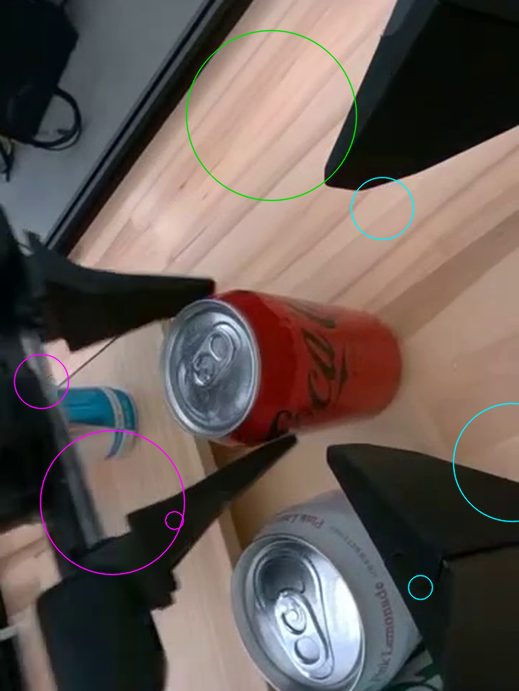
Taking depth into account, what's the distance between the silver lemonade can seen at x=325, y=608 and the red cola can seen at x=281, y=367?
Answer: 80 millimeters
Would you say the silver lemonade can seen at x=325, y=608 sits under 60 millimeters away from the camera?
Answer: No
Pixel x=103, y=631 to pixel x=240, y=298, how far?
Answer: 116 millimeters
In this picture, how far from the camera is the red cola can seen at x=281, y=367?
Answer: 168 millimeters
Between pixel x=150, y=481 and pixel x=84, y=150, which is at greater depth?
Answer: Pixel x=84, y=150
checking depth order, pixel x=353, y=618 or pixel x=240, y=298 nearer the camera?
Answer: Pixel x=353, y=618
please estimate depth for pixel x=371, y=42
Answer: 275 millimeters
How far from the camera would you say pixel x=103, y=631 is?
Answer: 121 millimeters
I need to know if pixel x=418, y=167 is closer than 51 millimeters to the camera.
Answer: No
